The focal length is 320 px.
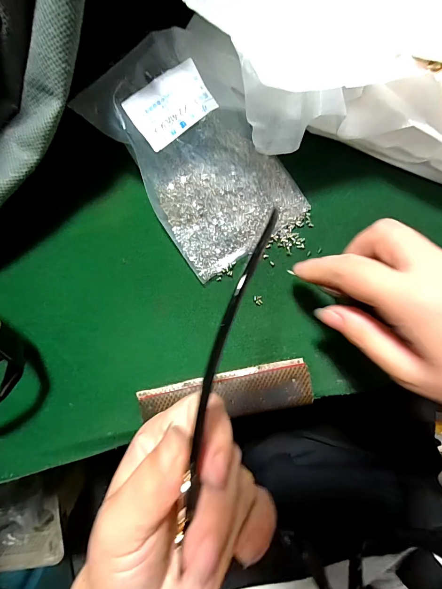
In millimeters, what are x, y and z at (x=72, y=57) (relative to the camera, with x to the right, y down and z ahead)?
(-70, -112, 151)

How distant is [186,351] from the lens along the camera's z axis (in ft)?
0.730

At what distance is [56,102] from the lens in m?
0.160

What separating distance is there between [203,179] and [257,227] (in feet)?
0.158

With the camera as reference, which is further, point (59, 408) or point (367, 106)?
point (59, 408)

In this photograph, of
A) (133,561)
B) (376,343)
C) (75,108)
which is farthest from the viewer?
(75,108)

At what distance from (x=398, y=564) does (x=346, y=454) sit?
93mm

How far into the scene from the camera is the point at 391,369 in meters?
0.159

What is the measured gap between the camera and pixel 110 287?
220mm

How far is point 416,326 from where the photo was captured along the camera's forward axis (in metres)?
0.141

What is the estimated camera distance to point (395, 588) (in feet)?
0.806

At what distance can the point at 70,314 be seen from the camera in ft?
0.713

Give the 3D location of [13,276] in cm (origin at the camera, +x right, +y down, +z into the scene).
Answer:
(-13.9, -1.2, 21.3)

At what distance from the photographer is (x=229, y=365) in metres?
0.223

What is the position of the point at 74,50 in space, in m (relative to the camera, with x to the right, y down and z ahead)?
(-0.069, -0.114, 0.149)

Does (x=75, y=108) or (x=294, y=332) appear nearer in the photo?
(x=75, y=108)

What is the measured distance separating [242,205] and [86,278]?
0.117 m

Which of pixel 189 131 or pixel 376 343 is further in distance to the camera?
pixel 189 131

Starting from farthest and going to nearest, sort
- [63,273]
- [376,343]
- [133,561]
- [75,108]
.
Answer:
[63,273], [75,108], [376,343], [133,561]

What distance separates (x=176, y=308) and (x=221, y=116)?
133 millimetres

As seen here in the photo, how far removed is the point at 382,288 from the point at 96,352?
182 millimetres

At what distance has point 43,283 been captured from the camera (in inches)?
8.47

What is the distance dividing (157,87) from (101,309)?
0.142 m
